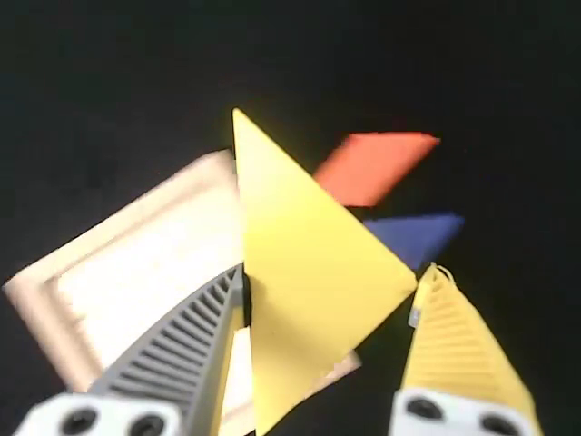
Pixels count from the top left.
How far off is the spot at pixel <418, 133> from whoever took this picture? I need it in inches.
8.0 inches
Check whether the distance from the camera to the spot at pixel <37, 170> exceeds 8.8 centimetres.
yep
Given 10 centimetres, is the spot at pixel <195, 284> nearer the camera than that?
nope
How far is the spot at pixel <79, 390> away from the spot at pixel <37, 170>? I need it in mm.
108 millimetres
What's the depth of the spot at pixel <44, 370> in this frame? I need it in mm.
200 millimetres
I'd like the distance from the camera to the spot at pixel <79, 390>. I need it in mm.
198 millimetres
